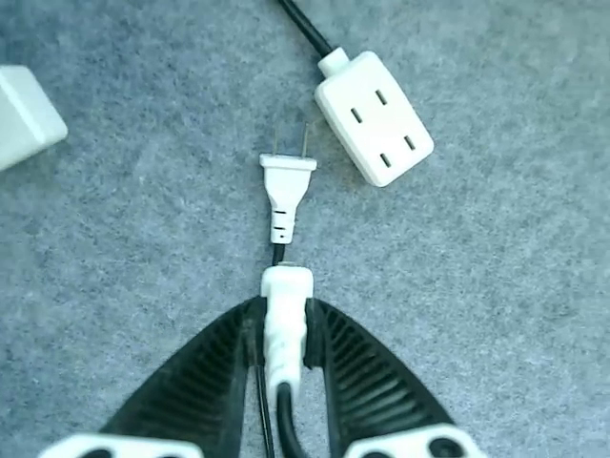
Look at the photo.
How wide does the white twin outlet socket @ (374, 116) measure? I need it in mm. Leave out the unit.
31
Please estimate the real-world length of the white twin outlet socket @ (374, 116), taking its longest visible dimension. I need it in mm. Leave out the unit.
50
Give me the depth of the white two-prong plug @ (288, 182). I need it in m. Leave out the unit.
0.185
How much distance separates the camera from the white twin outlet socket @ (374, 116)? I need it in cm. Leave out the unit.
17.3
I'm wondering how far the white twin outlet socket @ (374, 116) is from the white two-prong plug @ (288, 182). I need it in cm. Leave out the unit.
4.5
